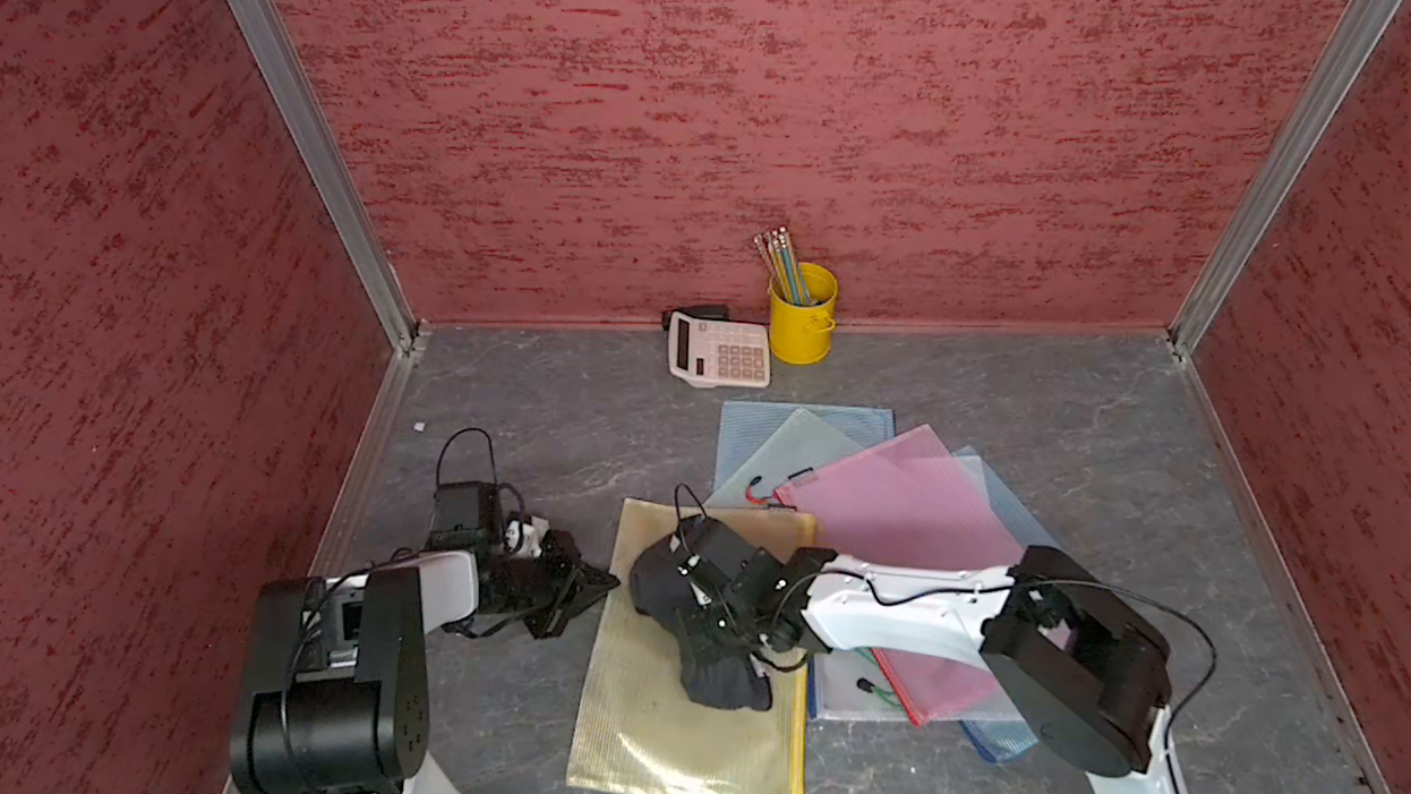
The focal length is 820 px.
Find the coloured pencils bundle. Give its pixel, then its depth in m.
(775, 245), 1.097 m
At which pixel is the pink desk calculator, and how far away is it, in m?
(710, 348), 1.177 m
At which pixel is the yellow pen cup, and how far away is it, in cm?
(800, 336), 115.9 cm
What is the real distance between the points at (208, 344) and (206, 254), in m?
0.092
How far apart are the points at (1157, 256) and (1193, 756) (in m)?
0.664
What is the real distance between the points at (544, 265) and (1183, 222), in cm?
89.2
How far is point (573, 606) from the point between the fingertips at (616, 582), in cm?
8.3
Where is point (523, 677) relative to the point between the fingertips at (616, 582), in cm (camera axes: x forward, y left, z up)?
-4.7, 9.3, -9.4
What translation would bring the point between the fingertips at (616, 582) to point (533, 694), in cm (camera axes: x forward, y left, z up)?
-5.8, 7.9, -10.9
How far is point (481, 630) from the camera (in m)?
0.808
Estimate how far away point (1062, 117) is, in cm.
98.8
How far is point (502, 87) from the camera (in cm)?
95.9
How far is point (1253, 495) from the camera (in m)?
1.114
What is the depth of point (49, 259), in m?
0.645
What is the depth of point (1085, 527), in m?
1.028
